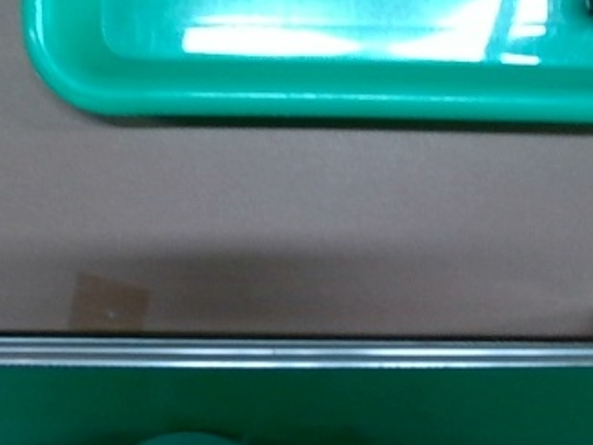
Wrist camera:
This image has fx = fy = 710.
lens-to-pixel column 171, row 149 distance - 26.4 cm
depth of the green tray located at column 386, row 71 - 25.5 cm
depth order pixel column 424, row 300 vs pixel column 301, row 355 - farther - pixel column 424, row 300
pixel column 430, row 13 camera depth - 25.9 cm
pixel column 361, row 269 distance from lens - 26.8 cm
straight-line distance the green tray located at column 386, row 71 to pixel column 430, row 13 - 2.8 cm
